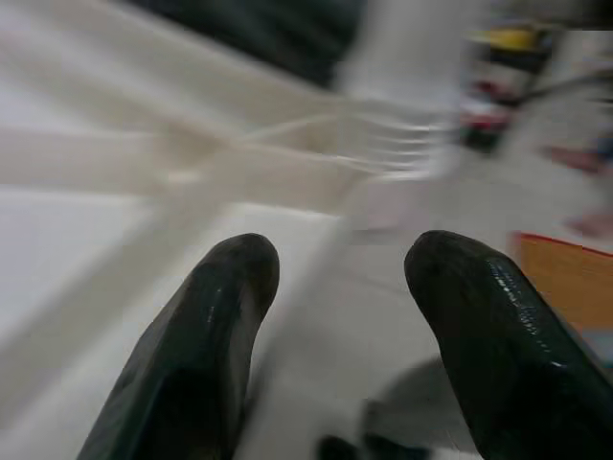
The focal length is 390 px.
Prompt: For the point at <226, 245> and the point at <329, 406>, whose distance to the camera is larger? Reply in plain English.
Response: That's the point at <329, 406>.

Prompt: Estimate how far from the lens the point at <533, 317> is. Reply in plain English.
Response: About 6.1 cm from the camera.

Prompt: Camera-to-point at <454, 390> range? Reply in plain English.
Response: About 7.5 cm from the camera.

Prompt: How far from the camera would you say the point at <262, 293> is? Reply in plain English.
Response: Around 8.6 cm.

